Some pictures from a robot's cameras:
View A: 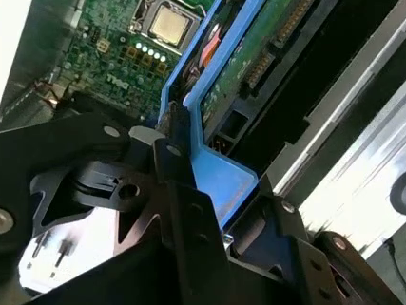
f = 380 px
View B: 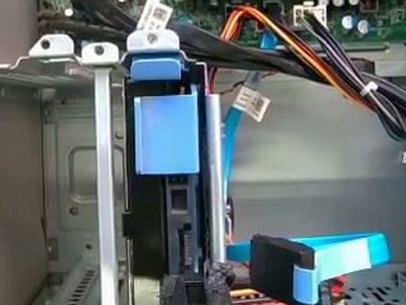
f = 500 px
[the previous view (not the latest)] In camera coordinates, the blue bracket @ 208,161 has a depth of 13.1 cm.
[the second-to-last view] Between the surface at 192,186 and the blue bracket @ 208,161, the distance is 3.0 cm.
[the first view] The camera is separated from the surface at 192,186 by 10.2 cm.
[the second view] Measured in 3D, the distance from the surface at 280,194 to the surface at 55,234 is 14.6 cm.
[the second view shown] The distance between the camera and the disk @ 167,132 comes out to 16.7 cm.
